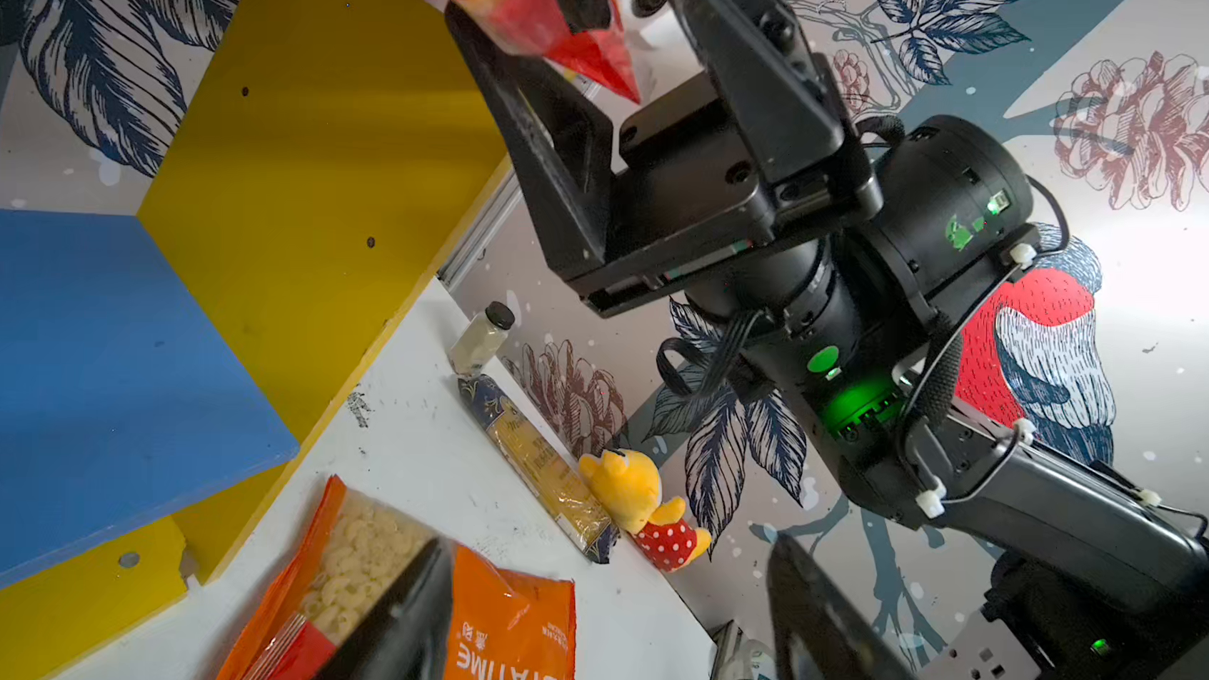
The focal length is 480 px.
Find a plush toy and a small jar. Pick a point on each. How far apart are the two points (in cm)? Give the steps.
Plush toy: pixel (621, 476), depth ~ 64.9 cm
Small jar: pixel (488, 330), depth ~ 67.2 cm
Gap in the image plane ~ 25.9 cm
Depth gap = 67.2 - 64.9 = 2.3 cm
Total distance = sqrt(gap in the image plane**2 + depth gap**2) = sqrt(25.9**2 + 2.3**2) = 26.0 cm
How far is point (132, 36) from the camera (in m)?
0.409
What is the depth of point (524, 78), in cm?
14.5
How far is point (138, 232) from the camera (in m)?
0.325
